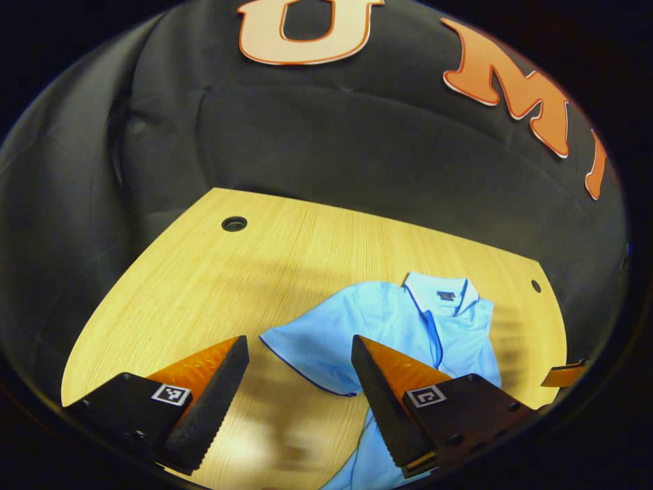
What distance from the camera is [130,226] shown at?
39.9 cm

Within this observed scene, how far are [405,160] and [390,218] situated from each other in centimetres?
18.0

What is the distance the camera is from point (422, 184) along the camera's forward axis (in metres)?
0.45

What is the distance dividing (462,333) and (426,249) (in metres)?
0.24

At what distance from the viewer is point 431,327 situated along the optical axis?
0.28 metres

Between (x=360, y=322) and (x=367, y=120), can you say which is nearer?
(x=360, y=322)

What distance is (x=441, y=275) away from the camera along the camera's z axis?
40.4 centimetres

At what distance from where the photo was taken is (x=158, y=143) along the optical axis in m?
0.37

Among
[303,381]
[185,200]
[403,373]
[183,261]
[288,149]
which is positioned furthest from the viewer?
[185,200]

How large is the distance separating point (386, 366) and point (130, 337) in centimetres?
33.5

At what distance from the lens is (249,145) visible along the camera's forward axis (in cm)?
43.7

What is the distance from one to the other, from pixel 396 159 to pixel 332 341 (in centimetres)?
40.6

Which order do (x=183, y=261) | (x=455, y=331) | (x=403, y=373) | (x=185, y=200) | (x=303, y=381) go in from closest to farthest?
(x=403, y=373) → (x=303, y=381) → (x=455, y=331) → (x=183, y=261) → (x=185, y=200)

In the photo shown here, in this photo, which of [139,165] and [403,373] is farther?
[139,165]

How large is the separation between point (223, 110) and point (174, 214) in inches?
13.98

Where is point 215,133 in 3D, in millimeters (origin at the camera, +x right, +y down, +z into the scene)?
(-258, -310, 411)

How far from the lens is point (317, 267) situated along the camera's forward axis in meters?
0.38

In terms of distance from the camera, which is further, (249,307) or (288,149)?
(288,149)

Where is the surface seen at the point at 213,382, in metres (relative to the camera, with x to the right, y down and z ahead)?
(-0.053, 0.078, 0.076)

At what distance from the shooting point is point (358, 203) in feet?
1.71

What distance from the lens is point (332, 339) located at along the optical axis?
10.30 inches

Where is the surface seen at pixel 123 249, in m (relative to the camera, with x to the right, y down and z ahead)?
(-0.511, 0.009, 0.373)

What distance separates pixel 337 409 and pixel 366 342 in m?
0.16
